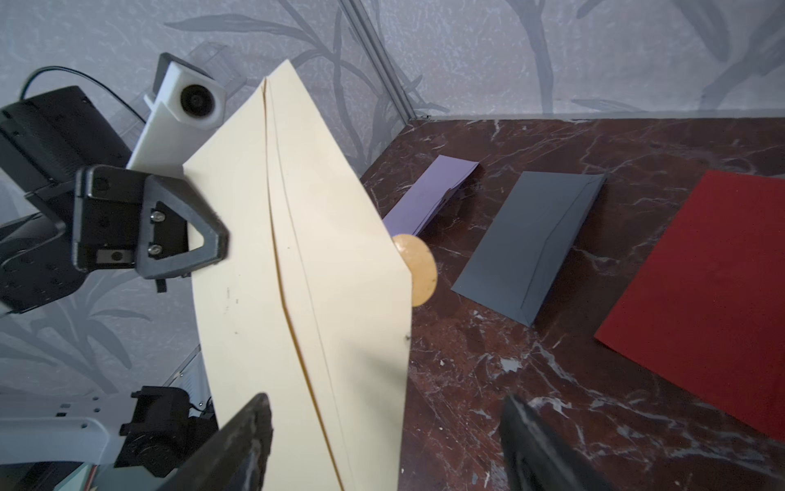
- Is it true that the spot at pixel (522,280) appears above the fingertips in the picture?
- Yes.
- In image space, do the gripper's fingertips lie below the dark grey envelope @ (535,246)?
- Yes.
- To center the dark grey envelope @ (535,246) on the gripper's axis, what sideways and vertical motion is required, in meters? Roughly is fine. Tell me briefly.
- Shift 0.20m right and 0.07m down.
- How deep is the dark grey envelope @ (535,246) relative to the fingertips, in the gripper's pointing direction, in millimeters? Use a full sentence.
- The forward distance from the fingertips along the gripper's pointing direction to the dark grey envelope @ (535,246) is 262mm.
